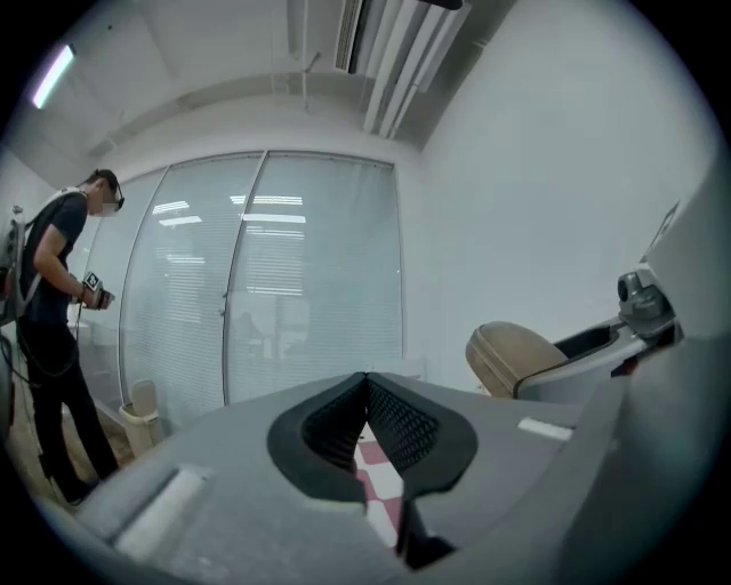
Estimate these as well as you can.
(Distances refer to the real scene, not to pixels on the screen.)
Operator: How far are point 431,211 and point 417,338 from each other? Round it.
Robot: Approx. 96 cm.
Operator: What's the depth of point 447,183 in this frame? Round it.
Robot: Approx. 104 cm.
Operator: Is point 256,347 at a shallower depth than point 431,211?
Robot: Yes.
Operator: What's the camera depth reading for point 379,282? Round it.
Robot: Approx. 108 cm.
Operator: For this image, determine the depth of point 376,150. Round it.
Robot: Approx. 128 cm.
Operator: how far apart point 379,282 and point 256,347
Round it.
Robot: Approx. 83 cm.
